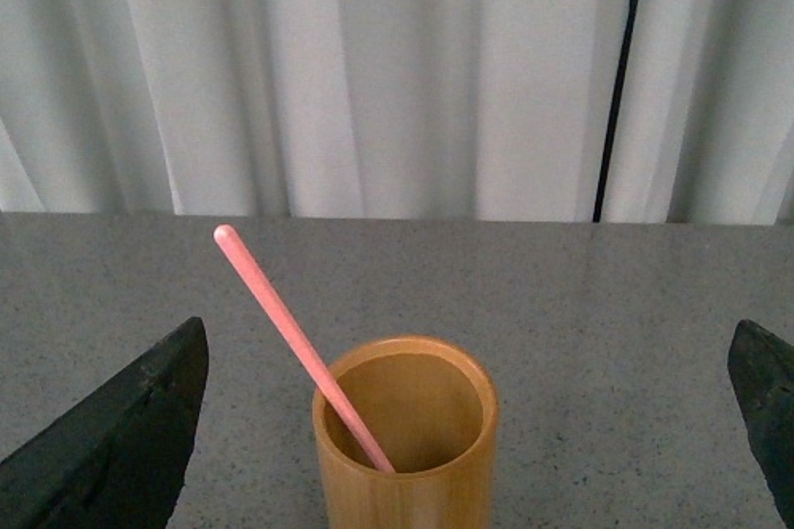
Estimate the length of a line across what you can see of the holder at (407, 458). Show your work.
Physical span ~ 7.4 cm
Edge pixels: (318, 452), (495, 452)
Apparent span = 495 - 318 = 177 px
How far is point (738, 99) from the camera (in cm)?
59.3
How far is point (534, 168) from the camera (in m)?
0.621
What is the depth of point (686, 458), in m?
0.399
